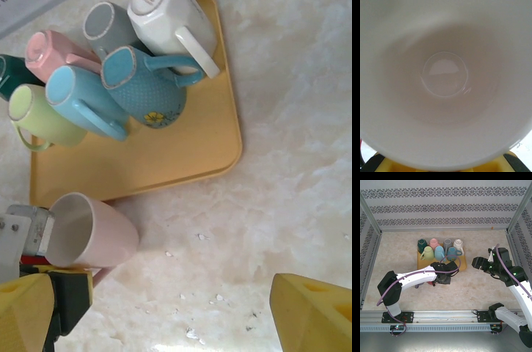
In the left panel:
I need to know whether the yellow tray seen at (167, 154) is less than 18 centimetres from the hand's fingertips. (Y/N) N
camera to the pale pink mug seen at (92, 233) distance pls 30 centimetres
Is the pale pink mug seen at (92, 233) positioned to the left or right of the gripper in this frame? left
